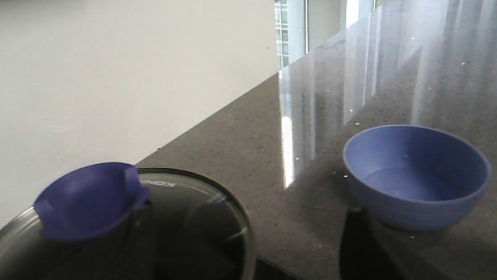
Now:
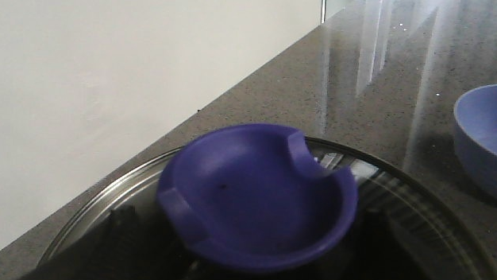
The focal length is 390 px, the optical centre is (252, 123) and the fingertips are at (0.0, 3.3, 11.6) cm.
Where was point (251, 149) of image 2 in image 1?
[101, 178]
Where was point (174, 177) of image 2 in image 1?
[46, 195]
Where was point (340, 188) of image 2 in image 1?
[137, 198]
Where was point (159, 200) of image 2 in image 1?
[37, 207]
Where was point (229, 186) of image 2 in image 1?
[86, 201]
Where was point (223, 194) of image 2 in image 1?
[81, 205]
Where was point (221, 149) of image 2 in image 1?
[82, 178]
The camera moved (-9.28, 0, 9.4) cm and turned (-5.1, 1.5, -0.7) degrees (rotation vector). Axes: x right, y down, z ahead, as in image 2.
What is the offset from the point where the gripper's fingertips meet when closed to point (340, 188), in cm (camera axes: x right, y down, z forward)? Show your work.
Match in image 1: (137, 198)
Lens distortion: small
Corrected for the turn = (137, 198) rotated by (5.1, -1.5, 0.7) degrees = (127, 162)
Shift in x = 127 - 340 = -213 px
Pixels from centre = 127 - 252 = -125 px
Depth = (focal length * move right - pixels from centre * move ahead) / shift = (390 * (-9.28) - (-125) * 9.4) / (-213) = (-3619.2 - (-1175)) / (-213) = -2444.2 / (-213) = 11.5 cm
Right of the camera = (x - centre x) * depth / focal length = (340 - 252) * 11.5 / 390 = 2.6 cm
Down from the camera = (y - centre y) * depth / focal length = (188 - 123) * 11.5 / 390 = 1.9 cm
Offset = (right, down, depth) - fingertips = (2.6, 1.9, 11.5) - (0.0, 3.3, 11.6) = (2.6, -1.4, -0.1) cm
If I closed now, would that point be between the fingertips? maybe
